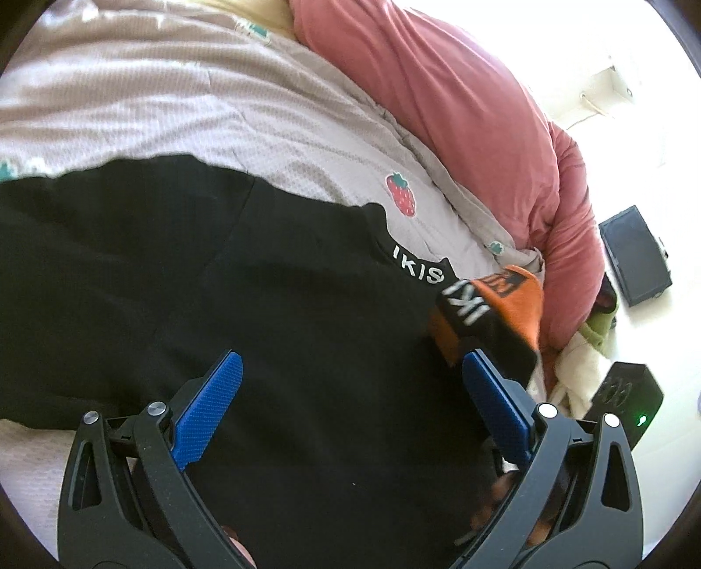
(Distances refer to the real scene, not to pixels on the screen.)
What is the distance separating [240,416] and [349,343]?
0.093m

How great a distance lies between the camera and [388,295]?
235mm

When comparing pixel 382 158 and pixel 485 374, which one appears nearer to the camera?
pixel 485 374

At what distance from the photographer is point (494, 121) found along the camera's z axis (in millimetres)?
347

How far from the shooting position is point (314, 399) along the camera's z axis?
5.83 inches

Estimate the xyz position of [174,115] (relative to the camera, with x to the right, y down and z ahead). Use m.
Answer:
(-0.136, -0.127, 0.147)

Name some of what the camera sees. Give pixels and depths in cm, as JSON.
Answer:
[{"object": "orange cuff", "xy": [513, 298], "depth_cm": 18.3}, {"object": "pale strawberry-print bed cover", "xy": [184, 105], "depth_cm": 15.5}, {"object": "black sweater", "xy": [272, 307], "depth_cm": 15.2}, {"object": "pink duvet", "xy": [460, 110], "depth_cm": 34.5}]

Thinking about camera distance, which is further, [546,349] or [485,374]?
[546,349]

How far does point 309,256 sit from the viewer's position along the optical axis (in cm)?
18.6

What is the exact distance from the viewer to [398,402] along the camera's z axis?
193mm

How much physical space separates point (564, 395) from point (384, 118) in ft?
2.525

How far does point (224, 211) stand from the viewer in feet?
0.481

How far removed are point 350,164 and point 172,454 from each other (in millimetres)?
298

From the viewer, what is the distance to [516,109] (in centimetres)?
33.1

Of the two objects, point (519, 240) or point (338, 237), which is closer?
point (338, 237)

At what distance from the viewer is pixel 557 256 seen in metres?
0.520

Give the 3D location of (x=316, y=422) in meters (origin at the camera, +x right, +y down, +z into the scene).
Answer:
(-0.020, 0.083, 0.141)

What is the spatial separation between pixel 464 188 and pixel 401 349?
14.06 inches
